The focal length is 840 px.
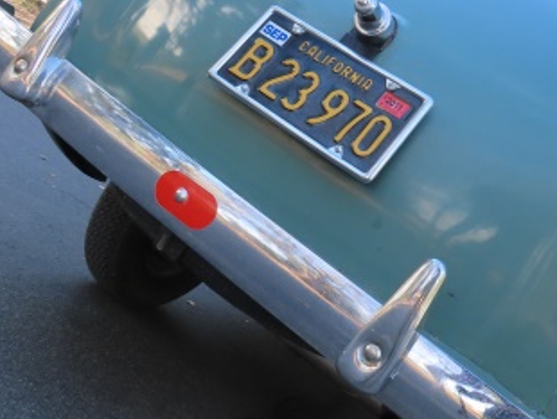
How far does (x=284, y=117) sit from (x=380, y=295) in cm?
56

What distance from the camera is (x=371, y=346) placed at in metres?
1.82

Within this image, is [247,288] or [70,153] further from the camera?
[70,153]

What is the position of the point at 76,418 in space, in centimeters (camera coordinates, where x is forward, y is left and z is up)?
(255, 58, -61)

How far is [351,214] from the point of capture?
2.19m

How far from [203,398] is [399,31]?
5.10ft

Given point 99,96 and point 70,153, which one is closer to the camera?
point 99,96

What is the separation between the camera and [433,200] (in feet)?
7.03

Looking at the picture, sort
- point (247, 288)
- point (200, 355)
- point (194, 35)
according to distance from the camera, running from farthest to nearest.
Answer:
1. point (200, 355)
2. point (194, 35)
3. point (247, 288)

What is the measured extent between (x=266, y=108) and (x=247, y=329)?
7.43ft

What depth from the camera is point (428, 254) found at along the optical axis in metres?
2.10

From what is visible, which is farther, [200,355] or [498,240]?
[200,355]

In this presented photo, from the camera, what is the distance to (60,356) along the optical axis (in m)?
2.90

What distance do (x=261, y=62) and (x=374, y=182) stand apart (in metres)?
0.51

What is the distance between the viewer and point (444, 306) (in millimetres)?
2048

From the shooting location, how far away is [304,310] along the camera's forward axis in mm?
1974

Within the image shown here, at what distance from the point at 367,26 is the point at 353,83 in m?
0.19

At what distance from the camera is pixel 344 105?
7.46 feet

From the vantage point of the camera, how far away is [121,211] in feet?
10.5

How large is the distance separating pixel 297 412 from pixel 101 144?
172 centimetres

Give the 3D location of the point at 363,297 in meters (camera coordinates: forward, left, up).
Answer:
(1.96, -0.20, -0.21)

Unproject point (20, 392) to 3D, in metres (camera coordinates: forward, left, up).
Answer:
(2.54, 0.74, -0.53)

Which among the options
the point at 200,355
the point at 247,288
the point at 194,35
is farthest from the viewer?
the point at 200,355
